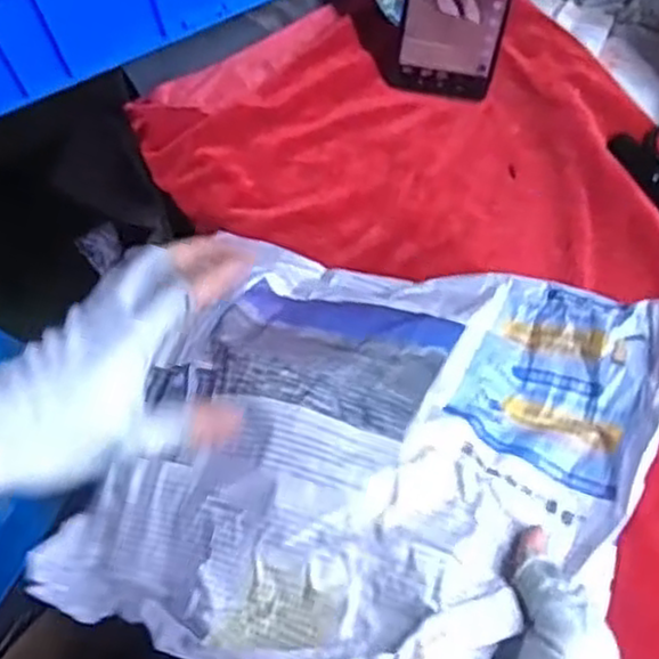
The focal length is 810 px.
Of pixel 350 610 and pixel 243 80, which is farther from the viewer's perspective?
pixel 243 80

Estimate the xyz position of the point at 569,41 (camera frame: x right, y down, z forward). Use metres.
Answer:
(0.201, -0.241, 0.672)

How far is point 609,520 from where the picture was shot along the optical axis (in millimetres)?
407

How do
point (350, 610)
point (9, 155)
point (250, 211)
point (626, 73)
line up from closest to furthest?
point (350, 610) → point (250, 211) → point (626, 73) → point (9, 155)

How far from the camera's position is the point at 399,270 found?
596mm

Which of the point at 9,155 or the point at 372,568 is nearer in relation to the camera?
the point at 372,568

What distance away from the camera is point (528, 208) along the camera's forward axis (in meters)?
0.613

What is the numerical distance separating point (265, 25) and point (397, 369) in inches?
14.21

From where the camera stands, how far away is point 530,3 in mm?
689

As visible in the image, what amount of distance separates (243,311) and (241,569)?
0.169 meters

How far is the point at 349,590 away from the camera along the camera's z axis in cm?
38.0

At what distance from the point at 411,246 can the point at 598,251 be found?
0.140 meters

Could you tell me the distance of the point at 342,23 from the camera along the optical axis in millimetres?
667

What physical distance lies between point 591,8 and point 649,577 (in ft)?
1.537

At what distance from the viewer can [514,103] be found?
2.091ft

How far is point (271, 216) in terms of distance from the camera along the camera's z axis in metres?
0.607

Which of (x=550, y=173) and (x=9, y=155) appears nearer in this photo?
(x=550, y=173)

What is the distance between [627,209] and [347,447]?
324mm

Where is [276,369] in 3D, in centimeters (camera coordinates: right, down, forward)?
(-2.9, 2.2, 46.1)

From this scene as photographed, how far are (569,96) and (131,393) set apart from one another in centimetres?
44.5

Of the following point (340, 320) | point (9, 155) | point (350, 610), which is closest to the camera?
point (350, 610)

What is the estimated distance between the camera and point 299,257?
56.6 cm

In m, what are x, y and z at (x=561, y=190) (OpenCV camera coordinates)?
(0.178, -0.107, 0.615)
